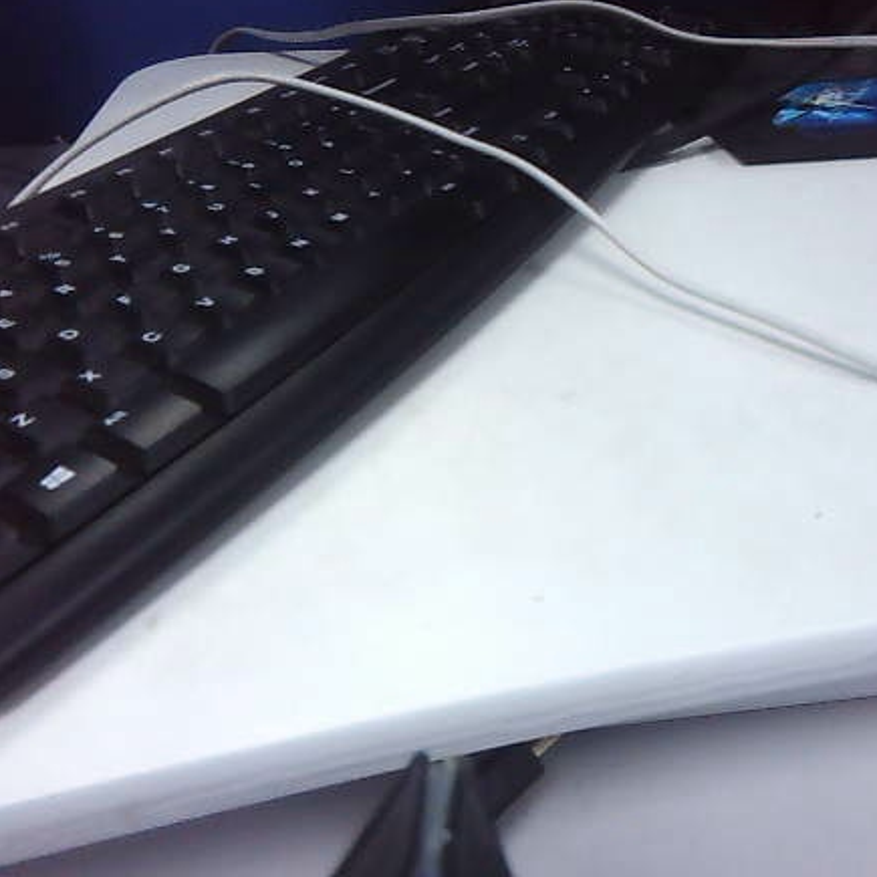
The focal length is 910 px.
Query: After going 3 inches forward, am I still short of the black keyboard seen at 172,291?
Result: Yes
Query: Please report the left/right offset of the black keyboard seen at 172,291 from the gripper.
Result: 3.4 inches left
